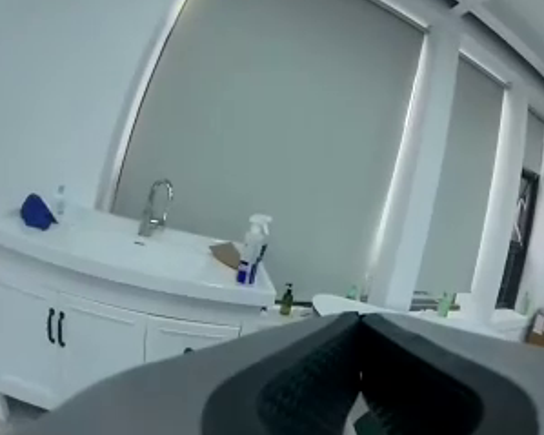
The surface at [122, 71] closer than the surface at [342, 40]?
yes
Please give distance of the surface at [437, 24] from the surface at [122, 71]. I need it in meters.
2.09
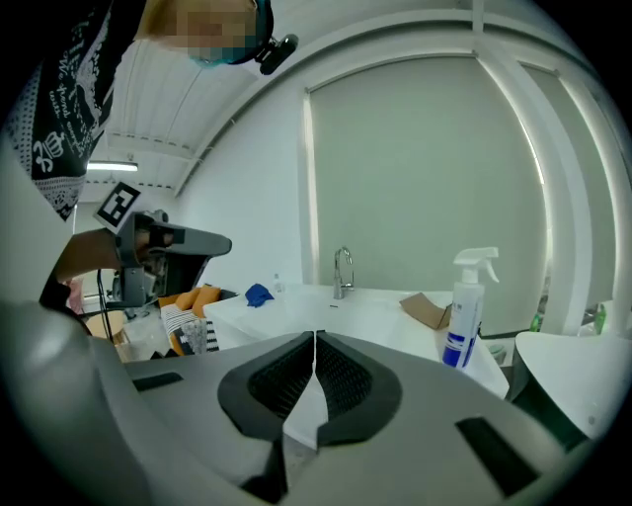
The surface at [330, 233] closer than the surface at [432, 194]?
no
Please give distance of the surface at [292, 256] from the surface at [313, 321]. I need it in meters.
0.49
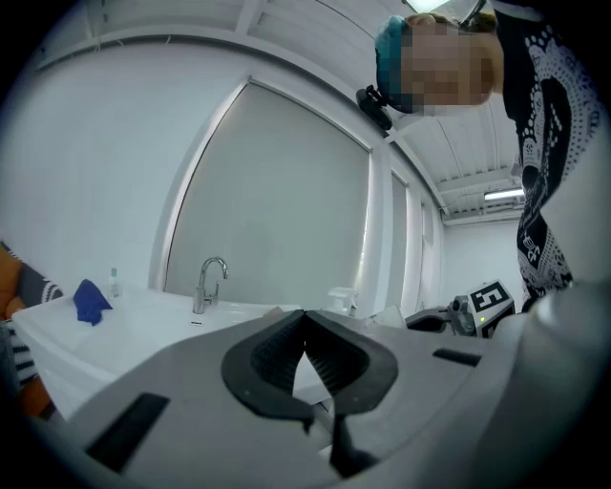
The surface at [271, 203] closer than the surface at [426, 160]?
yes
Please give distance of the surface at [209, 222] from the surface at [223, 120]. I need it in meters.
0.77
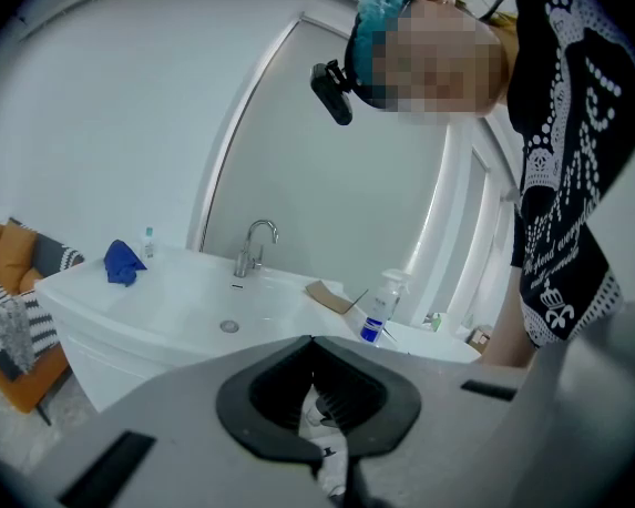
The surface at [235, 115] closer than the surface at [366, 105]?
yes
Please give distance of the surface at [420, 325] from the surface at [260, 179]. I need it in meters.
1.72
